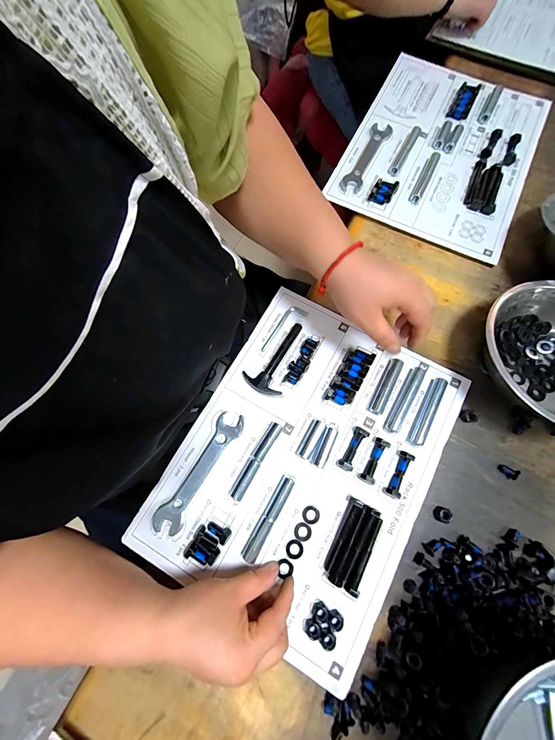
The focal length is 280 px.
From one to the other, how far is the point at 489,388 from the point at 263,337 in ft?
0.98

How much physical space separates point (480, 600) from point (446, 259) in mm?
419

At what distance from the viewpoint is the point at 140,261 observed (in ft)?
0.52

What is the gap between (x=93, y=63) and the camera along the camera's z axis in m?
0.12

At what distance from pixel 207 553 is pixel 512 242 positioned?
1.977 feet

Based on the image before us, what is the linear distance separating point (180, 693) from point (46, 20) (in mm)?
493

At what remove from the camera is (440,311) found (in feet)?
1.26

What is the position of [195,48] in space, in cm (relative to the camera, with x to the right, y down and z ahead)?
(-4.0, -15.8, 13.5)

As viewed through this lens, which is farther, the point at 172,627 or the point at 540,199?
the point at 540,199

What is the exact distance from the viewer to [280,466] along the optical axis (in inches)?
13.01

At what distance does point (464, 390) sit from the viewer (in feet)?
1.15

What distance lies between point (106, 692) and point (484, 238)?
2.377 ft

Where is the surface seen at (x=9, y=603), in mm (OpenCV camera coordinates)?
(-220, 191, 226)

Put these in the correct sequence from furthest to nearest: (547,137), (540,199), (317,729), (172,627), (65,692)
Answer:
1. (65,692)
2. (547,137)
3. (540,199)
4. (317,729)
5. (172,627)

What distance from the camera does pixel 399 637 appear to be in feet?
0.91

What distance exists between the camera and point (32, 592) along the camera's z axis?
0.23m

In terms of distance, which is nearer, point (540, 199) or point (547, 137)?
point (540, 199)

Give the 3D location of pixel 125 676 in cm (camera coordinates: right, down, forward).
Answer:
(-15.7, 31.6, 28.4)

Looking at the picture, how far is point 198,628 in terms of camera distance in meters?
0.23

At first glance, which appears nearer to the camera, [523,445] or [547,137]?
[523,445]

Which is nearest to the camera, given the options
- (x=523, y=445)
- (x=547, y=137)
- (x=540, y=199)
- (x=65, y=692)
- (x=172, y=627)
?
(x=172, y=627)

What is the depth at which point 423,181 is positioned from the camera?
442 mm

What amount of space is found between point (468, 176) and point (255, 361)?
0.46 metres
